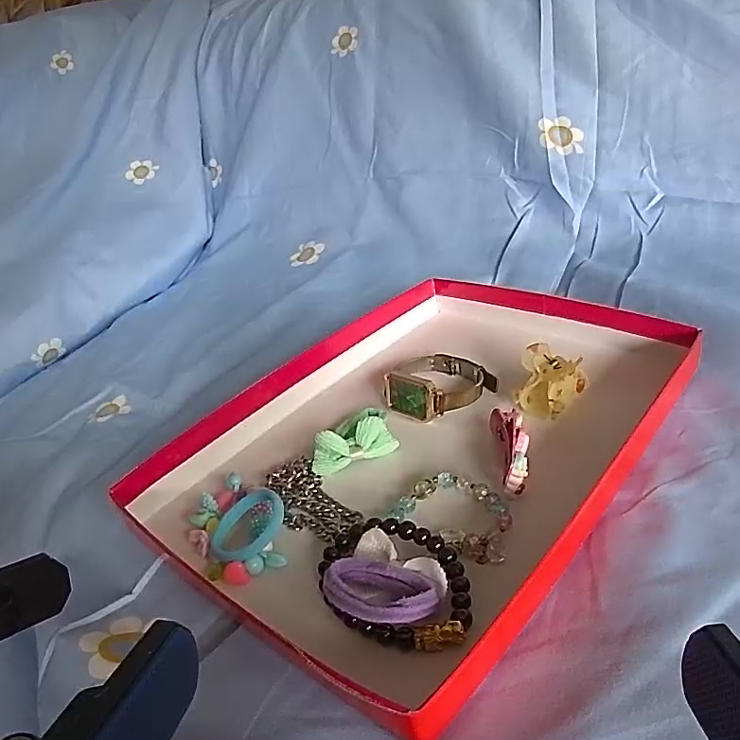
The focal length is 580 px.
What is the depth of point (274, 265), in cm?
65.8
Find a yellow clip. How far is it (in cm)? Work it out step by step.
Location: (552, 385)
Edges: (534, 419), (561, 356)
Span in pixels = √((561 − 534)² + (419 − 356)²) = 69 px
Real span ≈ 3.8 cm
Distance from the camera = focal length × real span / span in pixels = 580 × 3.8 / 69 = 31.9 cm
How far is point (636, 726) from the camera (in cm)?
15.8
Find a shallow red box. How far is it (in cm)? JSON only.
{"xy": [642, 436], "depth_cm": 26.0}
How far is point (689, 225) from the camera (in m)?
0.47
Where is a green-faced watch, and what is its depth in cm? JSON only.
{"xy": [414, 396], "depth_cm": 32.2}
